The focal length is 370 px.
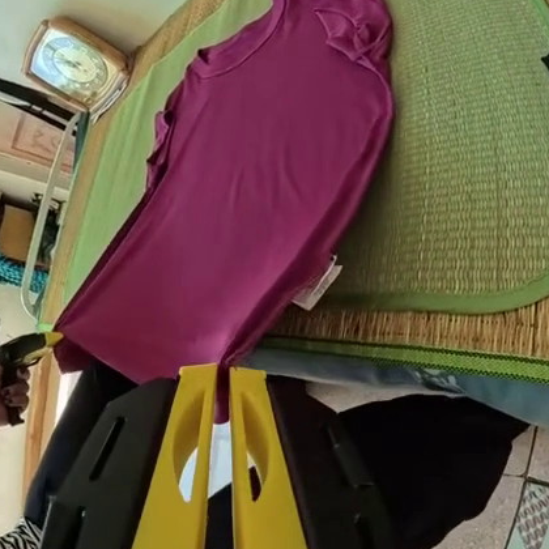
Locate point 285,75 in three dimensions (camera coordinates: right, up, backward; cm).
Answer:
(2.2, 27.5, -48.3)

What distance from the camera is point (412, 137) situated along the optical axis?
1.042 feet

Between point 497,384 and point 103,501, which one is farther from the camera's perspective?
point 497,384

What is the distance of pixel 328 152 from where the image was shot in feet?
1.237

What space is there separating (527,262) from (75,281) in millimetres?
1033

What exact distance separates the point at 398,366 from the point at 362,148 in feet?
0.660

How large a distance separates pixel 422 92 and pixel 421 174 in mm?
96

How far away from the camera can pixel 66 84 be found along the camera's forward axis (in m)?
1.242

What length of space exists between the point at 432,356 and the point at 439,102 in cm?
22.5

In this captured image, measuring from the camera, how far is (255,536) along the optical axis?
5.8 cm

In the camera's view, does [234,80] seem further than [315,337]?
Yes

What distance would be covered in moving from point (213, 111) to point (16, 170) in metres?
2.209

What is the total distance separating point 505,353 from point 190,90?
68.4 centimetres

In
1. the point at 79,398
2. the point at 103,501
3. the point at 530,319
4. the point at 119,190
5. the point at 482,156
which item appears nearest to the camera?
the point at 103,501

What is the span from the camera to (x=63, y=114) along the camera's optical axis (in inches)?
57.75

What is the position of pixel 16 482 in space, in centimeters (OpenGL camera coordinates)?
(-244.7, -184.4, -249.2)

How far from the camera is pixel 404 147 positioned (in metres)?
0.320

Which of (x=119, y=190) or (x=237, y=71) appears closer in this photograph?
(x=237, y=71)

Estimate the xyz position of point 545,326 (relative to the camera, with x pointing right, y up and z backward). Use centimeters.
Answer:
(17.0, -2.0, -19.7)

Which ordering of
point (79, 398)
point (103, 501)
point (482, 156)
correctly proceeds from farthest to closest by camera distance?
point (79, 398) > point (482, 156) > point (103, 501)

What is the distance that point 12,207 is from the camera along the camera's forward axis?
7.644 feet

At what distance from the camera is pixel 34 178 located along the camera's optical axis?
2.155 meters

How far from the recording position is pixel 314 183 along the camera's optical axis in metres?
0.367
